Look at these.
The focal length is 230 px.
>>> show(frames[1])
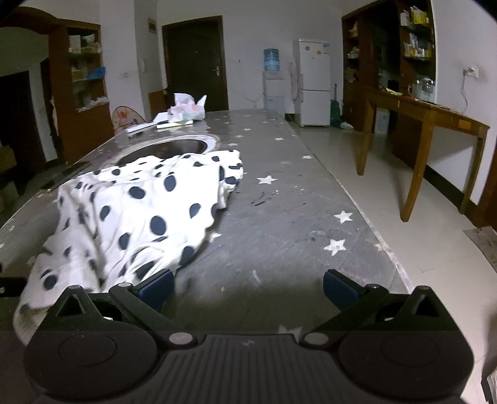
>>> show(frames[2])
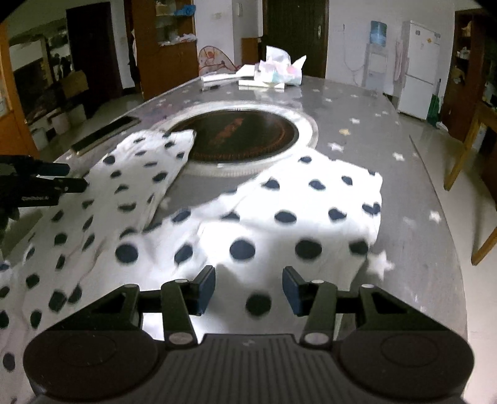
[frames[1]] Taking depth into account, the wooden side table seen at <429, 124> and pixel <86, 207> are 1469 mm apart.
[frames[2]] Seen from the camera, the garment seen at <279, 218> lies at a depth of 216 mm.
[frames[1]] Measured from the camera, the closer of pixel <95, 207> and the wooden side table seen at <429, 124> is pixel <95, 207>.
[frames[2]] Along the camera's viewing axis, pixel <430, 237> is 198 mm out.
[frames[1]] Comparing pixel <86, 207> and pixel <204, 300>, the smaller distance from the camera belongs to pixel <204, 300>.
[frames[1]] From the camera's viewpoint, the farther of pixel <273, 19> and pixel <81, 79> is pixel <273, 19>.
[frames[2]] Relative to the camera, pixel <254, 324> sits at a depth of 151 mm.
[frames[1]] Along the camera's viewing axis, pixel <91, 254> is 179 mm out.
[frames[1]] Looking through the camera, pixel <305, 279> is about 190 mm away.
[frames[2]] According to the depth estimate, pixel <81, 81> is 2423 mm from the camera.
